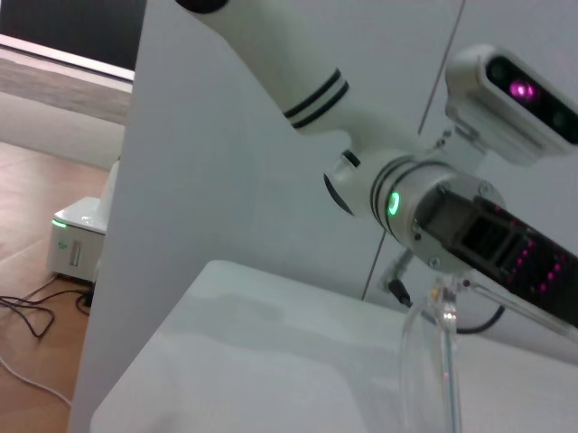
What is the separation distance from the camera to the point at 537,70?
70.1 centimetres

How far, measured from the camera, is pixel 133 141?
0.773 meters

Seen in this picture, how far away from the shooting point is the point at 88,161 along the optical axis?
177.07 inches

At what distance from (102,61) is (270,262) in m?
4.517

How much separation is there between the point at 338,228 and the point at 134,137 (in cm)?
31.5

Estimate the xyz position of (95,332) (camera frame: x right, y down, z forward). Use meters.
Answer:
(-0.308, 0.177, 0.849)

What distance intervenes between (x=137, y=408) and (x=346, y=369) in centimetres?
23.9

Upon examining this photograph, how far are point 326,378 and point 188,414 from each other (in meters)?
0.165

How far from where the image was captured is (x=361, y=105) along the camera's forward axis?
44.6 centimetres

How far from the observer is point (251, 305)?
0.657 m

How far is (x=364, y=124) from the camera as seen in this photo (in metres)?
0.447

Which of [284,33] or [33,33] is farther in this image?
[33,33]

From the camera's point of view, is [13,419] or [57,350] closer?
[13,419]

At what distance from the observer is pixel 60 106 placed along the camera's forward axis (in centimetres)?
493.9

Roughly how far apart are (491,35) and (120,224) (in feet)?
1.862

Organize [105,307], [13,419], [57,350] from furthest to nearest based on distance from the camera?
1. [57,350]
2. [13,419]
3. [105,307]

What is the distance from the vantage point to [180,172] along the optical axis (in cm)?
77.9

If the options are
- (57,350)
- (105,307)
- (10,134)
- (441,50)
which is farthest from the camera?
(10,134)

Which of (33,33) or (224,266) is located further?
(33,33)

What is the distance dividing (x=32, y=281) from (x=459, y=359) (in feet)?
6.725

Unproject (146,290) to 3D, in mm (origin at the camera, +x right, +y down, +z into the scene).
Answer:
(-223, 109, 826)

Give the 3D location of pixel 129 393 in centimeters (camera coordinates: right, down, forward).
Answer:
(-12.7, 13.5, 42.3)

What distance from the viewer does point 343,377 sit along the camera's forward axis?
0.553 metres
